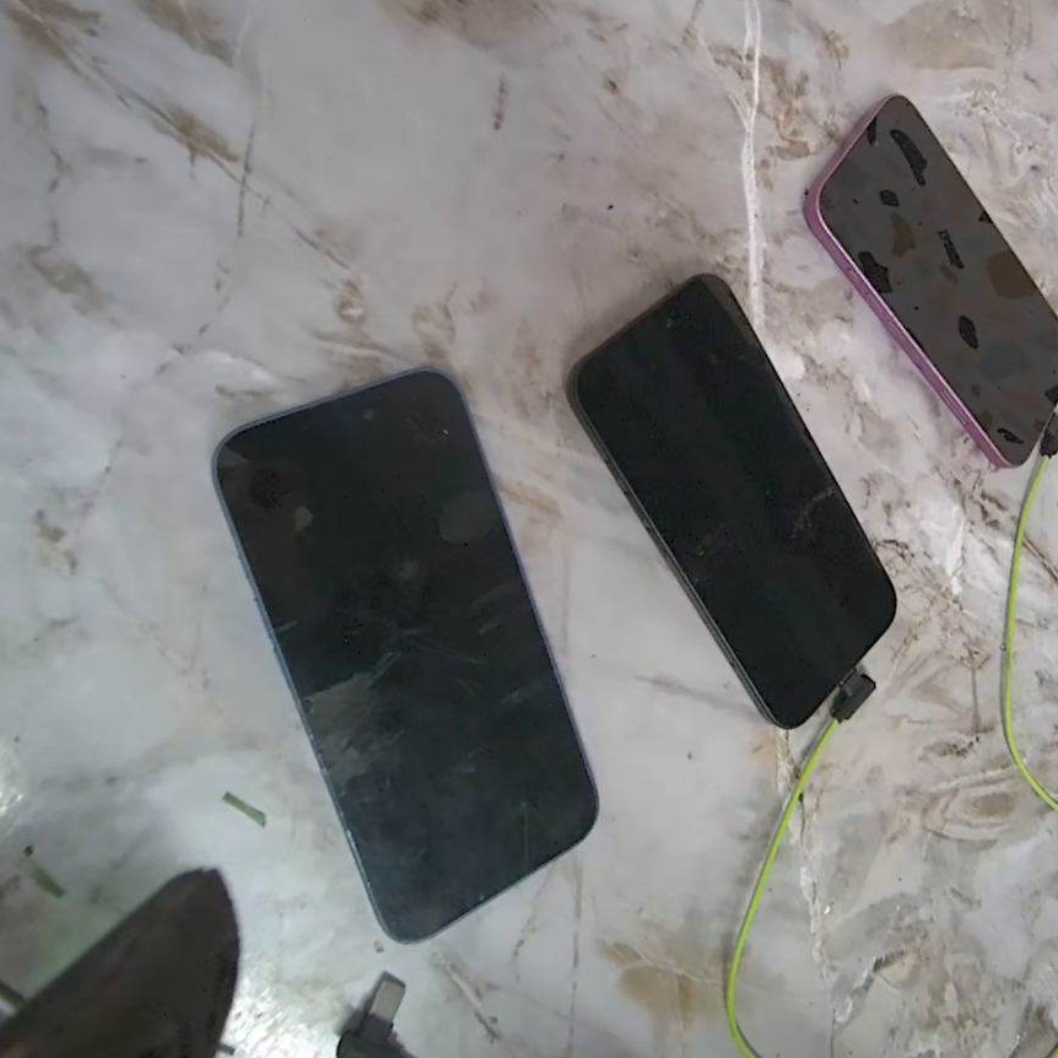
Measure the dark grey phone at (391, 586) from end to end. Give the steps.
Real size ≈ 14.4 cm
Edges: (325, 400), (500, 891)
Size in pixels = √((500 − 325)² + (891 − 400)²) = 521 px
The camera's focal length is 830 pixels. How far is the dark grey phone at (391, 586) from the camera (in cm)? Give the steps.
Distance = focal length × real size ÷ size in pixels = 830 × 14.4 ÷ 521 = 22.9 cm
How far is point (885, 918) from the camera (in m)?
0.316
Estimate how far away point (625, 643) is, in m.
0.276
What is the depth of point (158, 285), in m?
0.223
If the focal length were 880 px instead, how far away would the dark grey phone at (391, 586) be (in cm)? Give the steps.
Distance = focal length × real size ÷ size in pixels = 880 × 14.4 ÷ 521 = 24.3 cm
